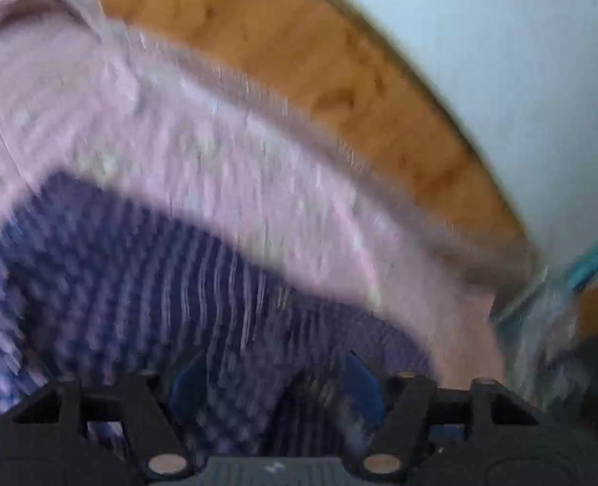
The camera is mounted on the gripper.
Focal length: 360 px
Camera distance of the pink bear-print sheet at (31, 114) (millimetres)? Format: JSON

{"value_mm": 238}

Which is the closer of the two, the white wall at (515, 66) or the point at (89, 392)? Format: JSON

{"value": "point at (89, 392)"}

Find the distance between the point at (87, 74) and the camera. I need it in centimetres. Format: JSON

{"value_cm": 31.5}

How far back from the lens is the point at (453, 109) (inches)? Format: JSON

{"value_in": 23.3}

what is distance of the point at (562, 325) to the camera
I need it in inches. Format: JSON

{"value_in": 38.7}

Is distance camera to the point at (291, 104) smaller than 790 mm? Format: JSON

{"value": true}

